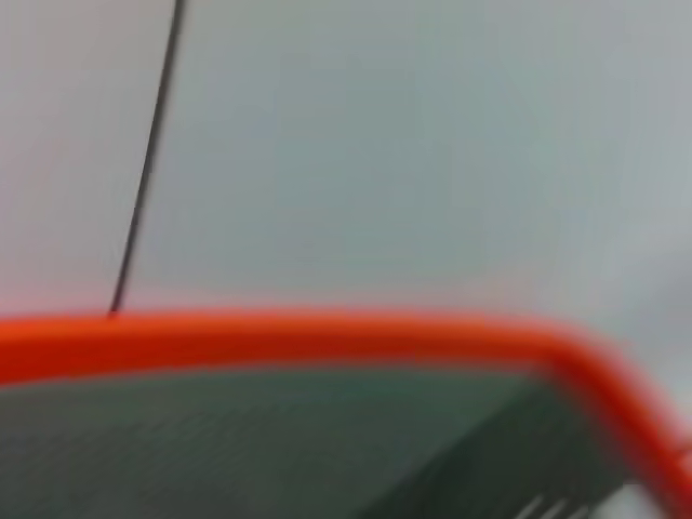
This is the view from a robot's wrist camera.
Between the spot at pixel (x=336, y=234) and the spot at pixel (x=684, y=265), the one closer to the camera is the spot at pixel (x=336, y=234).
From the spot at pixel (x=573, y=151) to the spot at pixel (x=657, y=95) it is four centimetres.
In this photo, of the spot at pixel (x=657, y=95) and the spot at pixel (x=275, y=145), the more distant one is the spot at pixel (x=657, y=95).
The spot at pixel (x=154, y=251) is at a depth of twenty-three centimetres.
The z-distance from the camera to the spot at pixel (x=573, y=151) is twenty-eight centimetres.
The camera sees the spot at pixel (x=200, y=481) at a depth of thirty centimetres.
